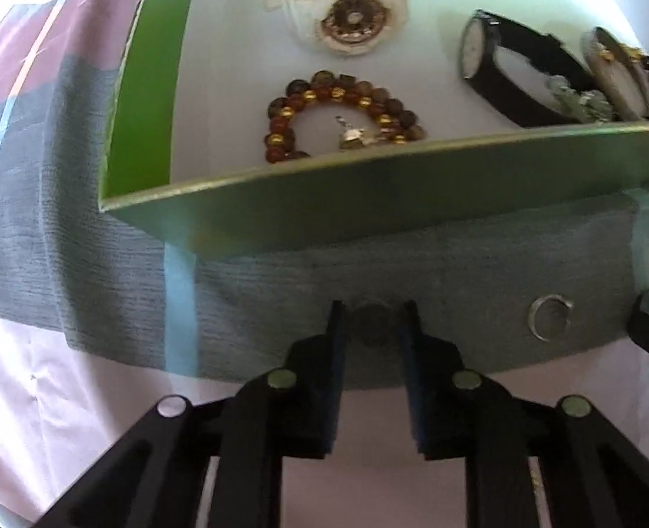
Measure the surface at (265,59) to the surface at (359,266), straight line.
about 4.4 inches
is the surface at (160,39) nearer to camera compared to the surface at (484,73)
yep
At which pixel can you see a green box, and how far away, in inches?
(371,204), 3.8 inches
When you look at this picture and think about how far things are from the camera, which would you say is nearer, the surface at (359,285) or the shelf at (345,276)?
This photo doesn't show any shelf.
